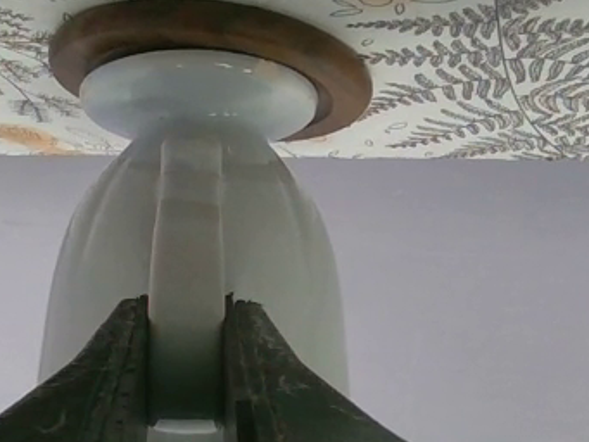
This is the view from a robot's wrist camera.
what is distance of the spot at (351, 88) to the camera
About 19.8 centimetres from the camera.
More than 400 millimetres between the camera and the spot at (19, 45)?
no
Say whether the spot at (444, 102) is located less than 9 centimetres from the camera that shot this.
no
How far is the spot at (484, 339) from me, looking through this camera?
The spot at (484, 339) sits about 30.7 centimetres away.
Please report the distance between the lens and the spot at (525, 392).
It's about 29.9 centimetres away.
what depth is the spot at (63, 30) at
Approximately 18.7 centimetres.
